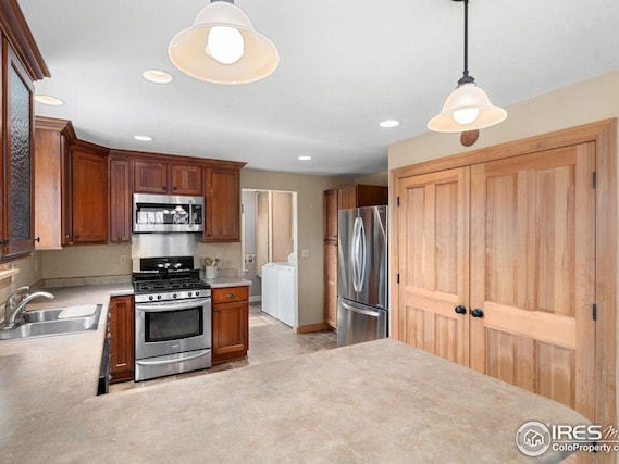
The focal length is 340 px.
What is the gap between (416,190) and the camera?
3.10 m

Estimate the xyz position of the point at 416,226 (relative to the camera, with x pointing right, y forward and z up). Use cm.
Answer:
(97, 311, 5)

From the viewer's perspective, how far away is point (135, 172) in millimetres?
3610

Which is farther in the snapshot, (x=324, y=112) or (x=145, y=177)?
(x=145, y=177)

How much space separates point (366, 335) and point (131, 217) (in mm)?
2862

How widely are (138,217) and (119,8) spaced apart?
2.70 m

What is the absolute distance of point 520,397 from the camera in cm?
116

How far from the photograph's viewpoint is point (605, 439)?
6.14ft

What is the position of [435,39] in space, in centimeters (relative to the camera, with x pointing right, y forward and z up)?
(56, 153, 86)

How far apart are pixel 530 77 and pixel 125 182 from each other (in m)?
3.61

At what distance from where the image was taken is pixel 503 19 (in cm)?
138

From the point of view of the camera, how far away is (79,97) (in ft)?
6.95

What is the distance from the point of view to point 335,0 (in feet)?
4.13

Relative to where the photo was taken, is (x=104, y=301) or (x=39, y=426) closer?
(x=39, y=426)

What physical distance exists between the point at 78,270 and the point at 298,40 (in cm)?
344

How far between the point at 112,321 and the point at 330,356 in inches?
102

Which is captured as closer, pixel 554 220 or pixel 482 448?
pixel 482 448

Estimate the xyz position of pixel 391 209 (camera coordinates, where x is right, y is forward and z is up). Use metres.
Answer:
(0.80, 3.36, 0.23)

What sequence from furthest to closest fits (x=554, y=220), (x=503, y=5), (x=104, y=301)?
(x=104, y=301)
(x=554, y=220)
(x=503, y=5)

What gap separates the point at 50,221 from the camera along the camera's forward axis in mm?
2606

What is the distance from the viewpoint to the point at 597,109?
1924 mm

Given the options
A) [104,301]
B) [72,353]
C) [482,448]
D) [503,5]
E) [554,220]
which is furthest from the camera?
[104,301]

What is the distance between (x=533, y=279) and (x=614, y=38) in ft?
4.46
